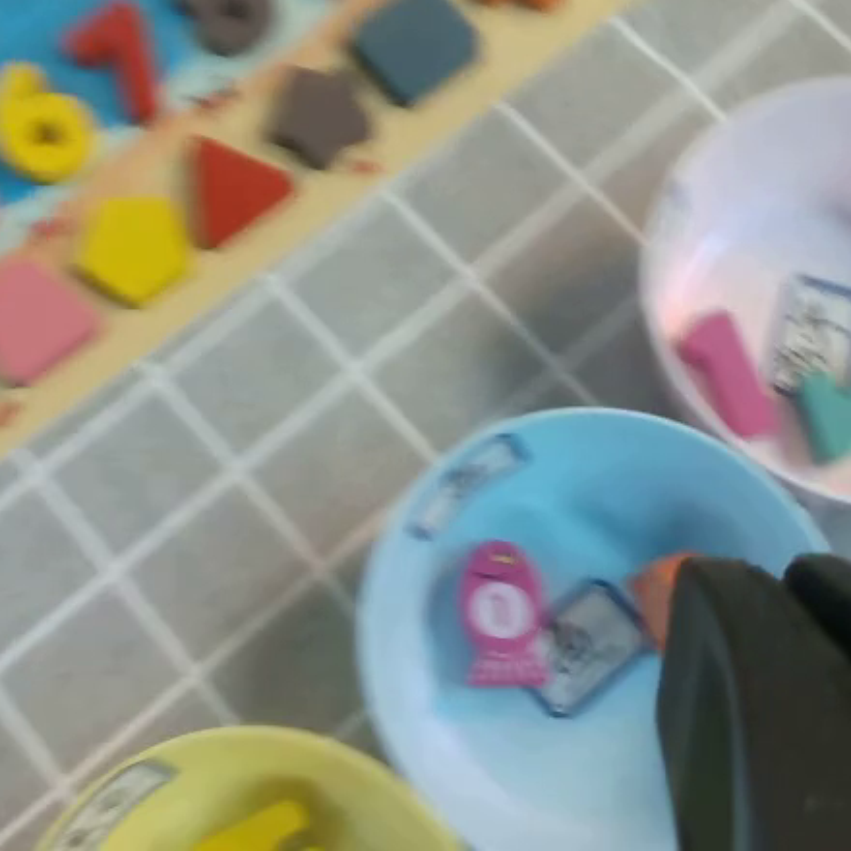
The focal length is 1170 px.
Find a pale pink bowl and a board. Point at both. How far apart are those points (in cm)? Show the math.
Pale pink bowl: at (790, 175), depth ≈ 36.0 cm
Board: at (124, 167), depth ≈ 39.6 cm
Difference across the image ≈ 20.9 cm
Depth difference = 39.6 - 36.0 = 3.6 cm
Straight-line distance = √(difference across the image² + depth difference²) = √(20.9² + 3.6²) = 21.2 cm
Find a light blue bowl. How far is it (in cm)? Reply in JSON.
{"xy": [557, 501], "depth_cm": 33.7}
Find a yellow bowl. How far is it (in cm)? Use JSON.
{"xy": [248, 793], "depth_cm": 31.9}
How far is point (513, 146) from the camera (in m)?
0.38
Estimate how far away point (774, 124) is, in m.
0.35
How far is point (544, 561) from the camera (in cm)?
33.7
